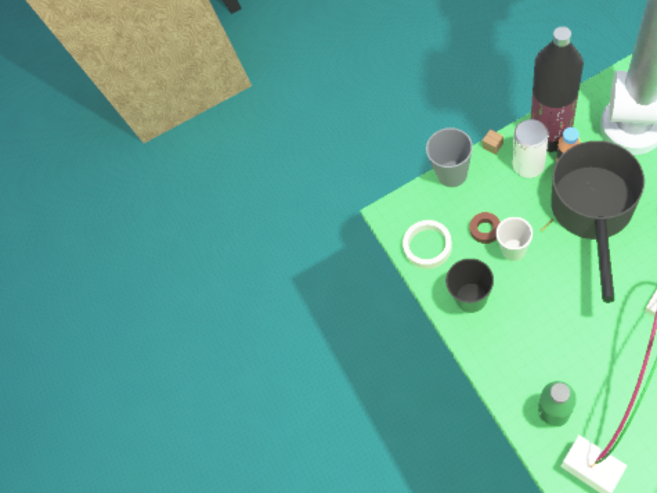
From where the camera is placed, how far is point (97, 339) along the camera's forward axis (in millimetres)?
2483

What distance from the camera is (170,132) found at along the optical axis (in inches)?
110.01

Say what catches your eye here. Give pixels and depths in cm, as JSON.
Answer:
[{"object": "bottle", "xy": [556, 86], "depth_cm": 123.1}, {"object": "cup", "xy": [513, 237], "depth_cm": 135.1}]

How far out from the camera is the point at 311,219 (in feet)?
8.206

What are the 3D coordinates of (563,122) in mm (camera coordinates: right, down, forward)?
(458, -242, 1332)

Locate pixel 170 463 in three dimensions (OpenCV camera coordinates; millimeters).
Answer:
(-473, 659, 2249)

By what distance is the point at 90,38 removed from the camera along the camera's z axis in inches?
91.51

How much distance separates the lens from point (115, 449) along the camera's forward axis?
90.83 inches

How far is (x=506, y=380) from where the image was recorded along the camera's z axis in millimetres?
1253

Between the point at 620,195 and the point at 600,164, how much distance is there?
76mm

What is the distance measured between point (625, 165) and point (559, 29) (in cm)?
31.8

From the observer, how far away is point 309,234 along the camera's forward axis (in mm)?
2478

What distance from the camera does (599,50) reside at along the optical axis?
2542 millimetres
